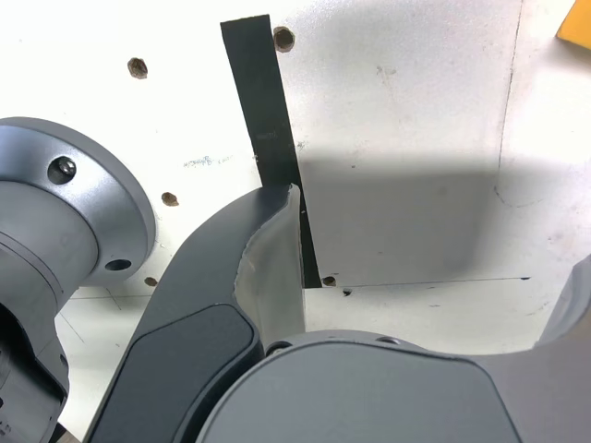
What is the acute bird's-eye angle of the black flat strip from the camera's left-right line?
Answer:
79°
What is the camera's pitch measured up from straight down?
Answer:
37°
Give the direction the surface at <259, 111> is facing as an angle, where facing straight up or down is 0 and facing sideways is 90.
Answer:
0°
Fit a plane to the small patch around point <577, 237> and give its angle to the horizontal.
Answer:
0°
